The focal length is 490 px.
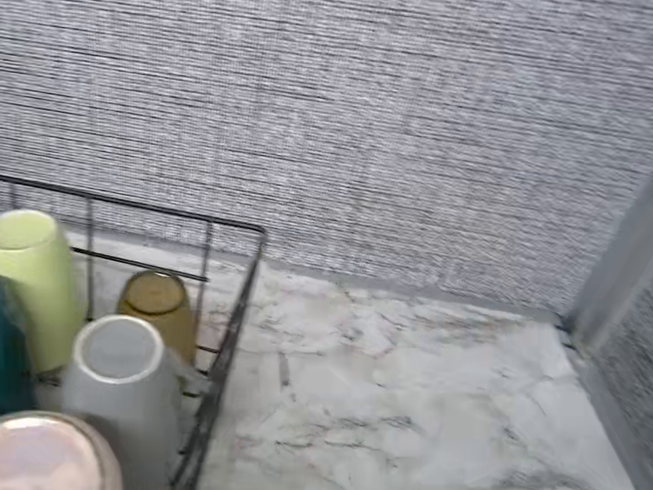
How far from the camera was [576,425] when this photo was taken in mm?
491

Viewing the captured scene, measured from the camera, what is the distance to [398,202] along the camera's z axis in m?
0.600

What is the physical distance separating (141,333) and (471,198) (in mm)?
426

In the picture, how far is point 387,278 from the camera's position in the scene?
643 millimetres

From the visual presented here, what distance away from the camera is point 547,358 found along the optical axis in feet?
1.835

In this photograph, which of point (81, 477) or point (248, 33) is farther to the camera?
point (248, 33)

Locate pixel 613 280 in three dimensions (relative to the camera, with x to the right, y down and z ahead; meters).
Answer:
(0.302, 0.040, 0.622)

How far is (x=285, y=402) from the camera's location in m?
0.427

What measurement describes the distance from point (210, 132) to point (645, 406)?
0.522m

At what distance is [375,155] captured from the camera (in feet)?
1.884

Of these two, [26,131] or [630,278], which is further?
[630,278]

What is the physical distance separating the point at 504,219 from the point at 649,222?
5.08 inches

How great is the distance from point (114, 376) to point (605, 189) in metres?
0.541

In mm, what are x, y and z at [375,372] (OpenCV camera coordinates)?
(41, 115, 483)

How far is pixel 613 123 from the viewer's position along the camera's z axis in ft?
1.851

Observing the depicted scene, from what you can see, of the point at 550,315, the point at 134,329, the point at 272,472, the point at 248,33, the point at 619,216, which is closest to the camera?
the point at 134,329

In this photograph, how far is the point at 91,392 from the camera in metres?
0.244

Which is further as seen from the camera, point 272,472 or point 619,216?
point 619,216

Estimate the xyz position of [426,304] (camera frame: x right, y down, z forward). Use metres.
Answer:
(0.104, 0.065, 0.588)

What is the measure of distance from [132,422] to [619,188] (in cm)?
54.7

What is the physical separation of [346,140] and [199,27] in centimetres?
19.3

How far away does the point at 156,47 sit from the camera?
1.678 ft

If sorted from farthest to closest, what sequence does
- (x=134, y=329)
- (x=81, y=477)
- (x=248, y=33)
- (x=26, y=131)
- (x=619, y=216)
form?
(x=619, y=216) → (x=26, y=131) → (x=248, y=33) → (x=134, y=329) → (x=81, y=477)
